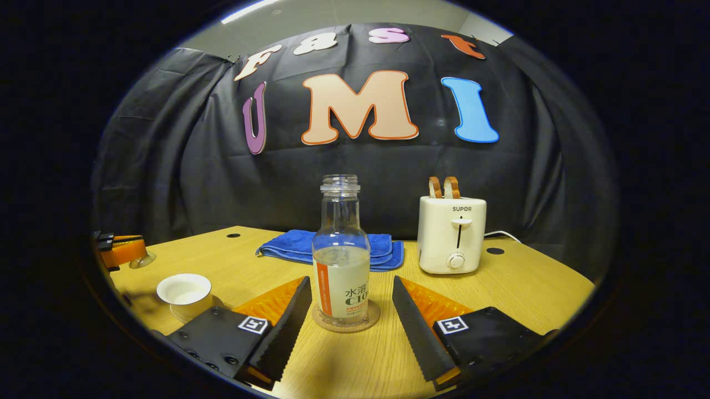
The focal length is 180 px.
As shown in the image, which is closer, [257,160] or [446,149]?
[446,149]

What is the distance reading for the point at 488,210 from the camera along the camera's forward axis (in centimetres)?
43.9

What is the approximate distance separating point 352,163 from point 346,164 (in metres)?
0.02

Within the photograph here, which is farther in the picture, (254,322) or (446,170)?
(446,170)

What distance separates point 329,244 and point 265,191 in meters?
0.58

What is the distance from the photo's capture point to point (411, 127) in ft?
1.50

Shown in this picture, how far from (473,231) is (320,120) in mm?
555

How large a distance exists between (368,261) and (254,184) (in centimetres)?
65.2

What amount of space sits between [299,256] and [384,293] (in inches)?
8.49

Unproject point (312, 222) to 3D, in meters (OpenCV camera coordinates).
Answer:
(-0.149, 0.071, 0.601)

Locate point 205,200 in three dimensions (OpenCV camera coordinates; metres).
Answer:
(-0.824, -0.026, 0.716)

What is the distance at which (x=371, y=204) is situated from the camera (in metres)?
0.53

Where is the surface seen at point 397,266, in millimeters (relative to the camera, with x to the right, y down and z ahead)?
(89, 147, 341)

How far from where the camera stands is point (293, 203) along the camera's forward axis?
1.985 feet

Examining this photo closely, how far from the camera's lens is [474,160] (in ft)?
1.40

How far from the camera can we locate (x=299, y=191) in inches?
23.15

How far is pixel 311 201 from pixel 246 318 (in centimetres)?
53.7

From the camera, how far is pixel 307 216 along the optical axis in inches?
23.69

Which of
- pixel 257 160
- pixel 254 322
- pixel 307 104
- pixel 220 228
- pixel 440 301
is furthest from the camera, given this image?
pixel 220 228

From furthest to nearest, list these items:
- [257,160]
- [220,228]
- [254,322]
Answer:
1. [220,228]
2. [257,160]
3. [254,322]

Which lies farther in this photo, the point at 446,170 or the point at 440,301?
the point at 446,170

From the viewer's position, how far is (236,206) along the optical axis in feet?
2.25

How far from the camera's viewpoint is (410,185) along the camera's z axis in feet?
1.61
